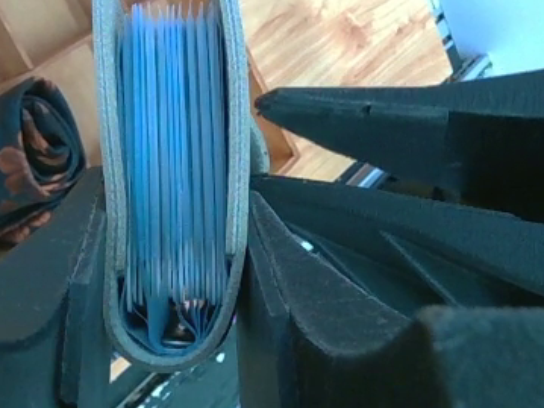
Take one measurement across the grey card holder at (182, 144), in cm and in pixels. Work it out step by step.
Real size ~ 6.3 cm
Edges: (177, 8), (190, 364)
Size in pixels = sqrt((190 - 177)**2 + (364 - 8)**2) = 356 px
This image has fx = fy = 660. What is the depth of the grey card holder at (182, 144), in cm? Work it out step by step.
Depth = focal length * real size / size in pixels = 660 * 6.3 / 356 = 11.7 cm
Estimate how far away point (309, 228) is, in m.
0.160
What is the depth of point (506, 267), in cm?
13.5
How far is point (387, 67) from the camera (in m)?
0.718
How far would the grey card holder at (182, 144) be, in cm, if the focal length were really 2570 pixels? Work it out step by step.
Depth = focal length * real size / size in pixels = 2570 * 6.3 / 356 = 45.5 cm
